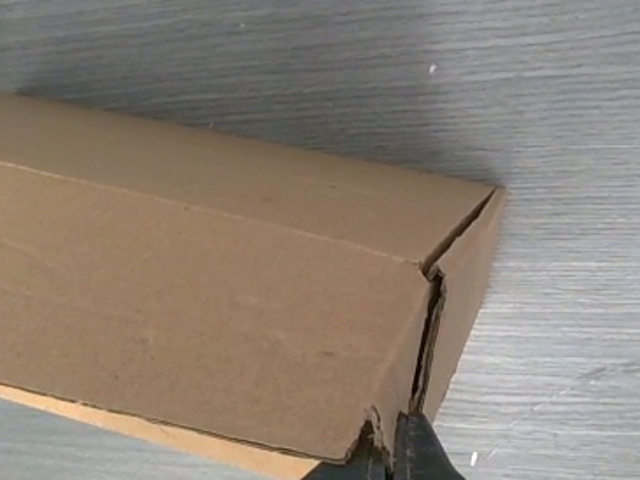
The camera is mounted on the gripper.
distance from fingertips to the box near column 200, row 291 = 4.9 centimetres
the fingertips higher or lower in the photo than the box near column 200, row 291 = lower
